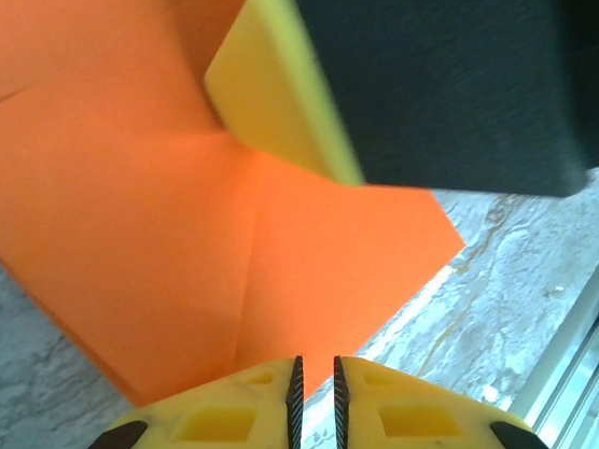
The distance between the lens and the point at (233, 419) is 71mm.
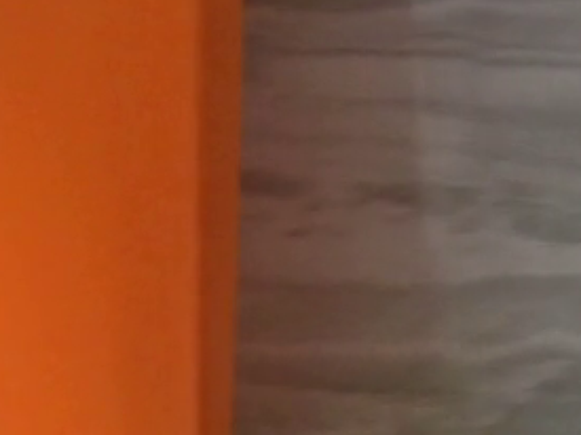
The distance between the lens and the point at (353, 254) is 103mm.
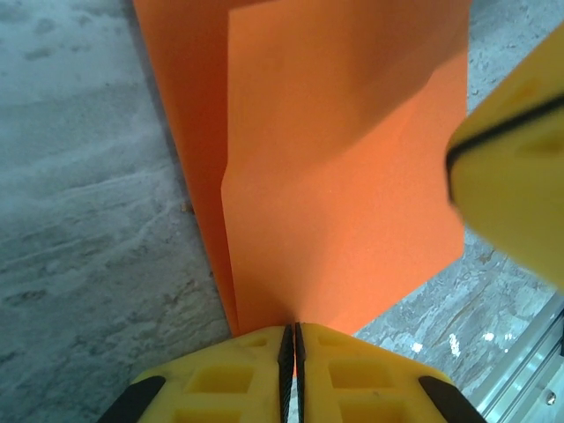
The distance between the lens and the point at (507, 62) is 118mm.
